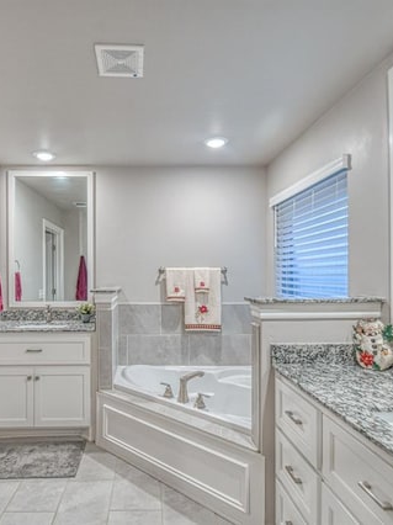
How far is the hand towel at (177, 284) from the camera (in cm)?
327.9
